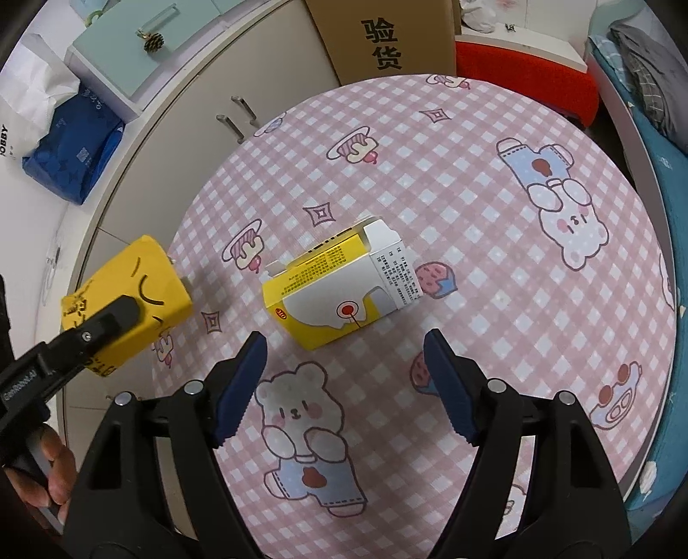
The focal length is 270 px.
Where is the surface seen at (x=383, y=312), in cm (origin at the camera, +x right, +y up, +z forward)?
(2.5, -3.2, 17.7)

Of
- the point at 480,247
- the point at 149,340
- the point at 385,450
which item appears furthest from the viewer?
the point at 480,247

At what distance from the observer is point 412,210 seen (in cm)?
20.2

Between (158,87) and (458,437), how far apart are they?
78.8cm

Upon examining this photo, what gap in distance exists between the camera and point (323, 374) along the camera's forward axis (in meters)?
0.180

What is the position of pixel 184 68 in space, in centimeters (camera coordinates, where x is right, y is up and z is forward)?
(-39.1, 47.6, 41.5)

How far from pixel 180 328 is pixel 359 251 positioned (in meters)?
0.210

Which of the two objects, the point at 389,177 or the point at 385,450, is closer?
the point at 385,450

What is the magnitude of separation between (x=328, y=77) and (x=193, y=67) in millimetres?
594

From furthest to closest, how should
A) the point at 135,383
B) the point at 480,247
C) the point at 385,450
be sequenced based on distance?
the point at 135,383, the point at 480,247, the point at 385,450

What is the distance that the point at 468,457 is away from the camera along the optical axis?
5.14 inches

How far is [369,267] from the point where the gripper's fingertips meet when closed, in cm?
4.6

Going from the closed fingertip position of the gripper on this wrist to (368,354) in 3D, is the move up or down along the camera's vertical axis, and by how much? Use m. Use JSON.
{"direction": "down", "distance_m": 0.025}

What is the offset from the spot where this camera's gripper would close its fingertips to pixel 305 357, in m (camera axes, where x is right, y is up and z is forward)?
(-0.031, -0.032, 0.059)

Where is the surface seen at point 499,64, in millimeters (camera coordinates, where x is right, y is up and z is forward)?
(678, 884, 763)

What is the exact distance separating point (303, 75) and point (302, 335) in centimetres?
86.5

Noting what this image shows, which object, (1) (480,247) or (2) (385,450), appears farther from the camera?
(1) (480,247)

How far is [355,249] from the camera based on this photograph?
15.5 centimetres

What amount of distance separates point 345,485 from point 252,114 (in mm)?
722

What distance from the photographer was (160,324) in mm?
129

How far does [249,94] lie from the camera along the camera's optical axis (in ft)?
1.795

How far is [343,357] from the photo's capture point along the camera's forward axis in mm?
180

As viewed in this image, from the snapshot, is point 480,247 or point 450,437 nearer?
point 450,437

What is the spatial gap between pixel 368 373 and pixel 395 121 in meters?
0.231

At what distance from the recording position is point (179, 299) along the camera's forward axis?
0.139m

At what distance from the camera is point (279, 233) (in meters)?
0.230

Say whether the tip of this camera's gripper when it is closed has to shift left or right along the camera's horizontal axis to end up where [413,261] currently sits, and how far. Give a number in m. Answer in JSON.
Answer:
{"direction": "right", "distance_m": 0.048}
